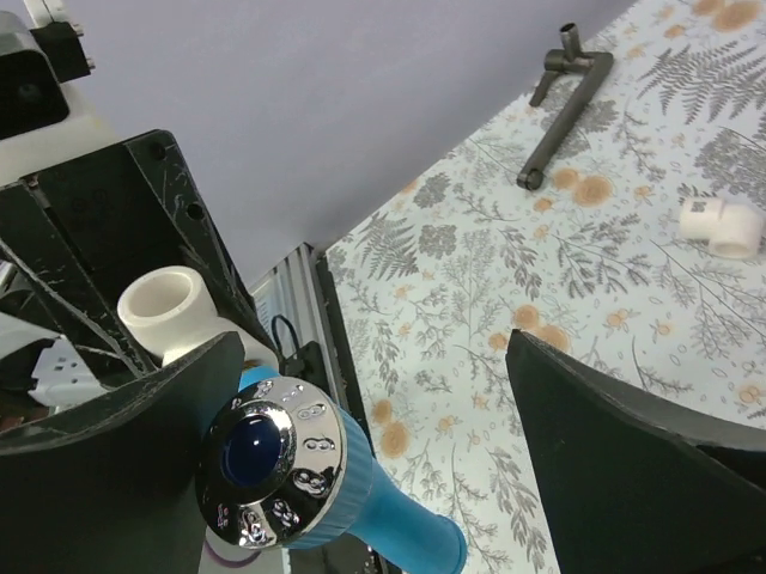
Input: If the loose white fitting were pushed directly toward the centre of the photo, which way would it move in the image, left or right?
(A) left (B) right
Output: A
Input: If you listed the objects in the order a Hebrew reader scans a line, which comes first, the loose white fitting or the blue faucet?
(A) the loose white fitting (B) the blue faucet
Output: A
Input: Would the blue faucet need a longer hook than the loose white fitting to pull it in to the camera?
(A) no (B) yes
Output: A
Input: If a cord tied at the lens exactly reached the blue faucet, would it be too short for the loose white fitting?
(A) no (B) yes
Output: B
